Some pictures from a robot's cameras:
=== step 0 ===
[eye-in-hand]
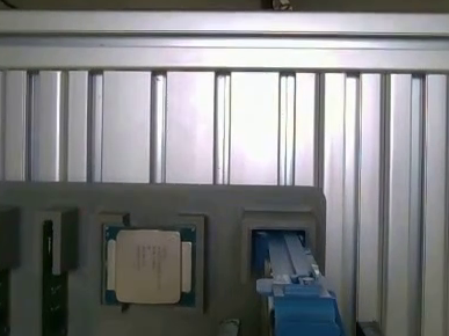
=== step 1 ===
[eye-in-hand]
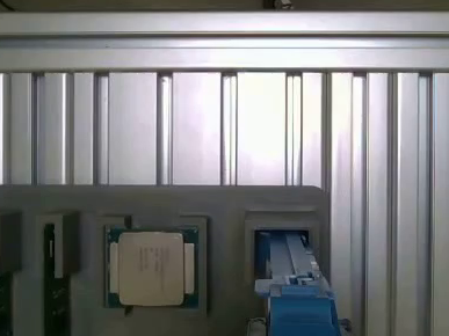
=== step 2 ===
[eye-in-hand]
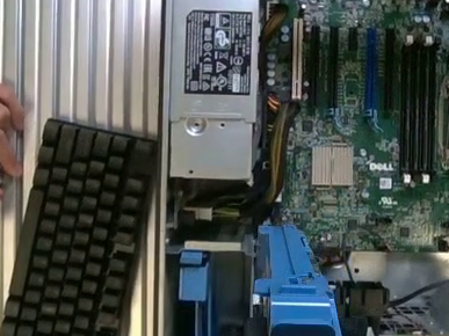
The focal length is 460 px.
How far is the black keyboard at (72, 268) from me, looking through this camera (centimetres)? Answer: 48.9 cm
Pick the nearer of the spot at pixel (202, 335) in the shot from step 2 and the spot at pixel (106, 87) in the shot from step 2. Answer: the spot at pixel (202, 335) in the shot from step 2
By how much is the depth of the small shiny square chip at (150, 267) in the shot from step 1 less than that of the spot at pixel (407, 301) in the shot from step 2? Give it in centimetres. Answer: 22.5 cm
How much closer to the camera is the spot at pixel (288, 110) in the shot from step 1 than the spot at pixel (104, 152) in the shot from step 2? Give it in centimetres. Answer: 21.4 cm
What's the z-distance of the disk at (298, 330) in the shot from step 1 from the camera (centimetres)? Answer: 11.5 cm
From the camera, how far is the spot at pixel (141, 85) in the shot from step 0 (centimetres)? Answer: 28.5 cm
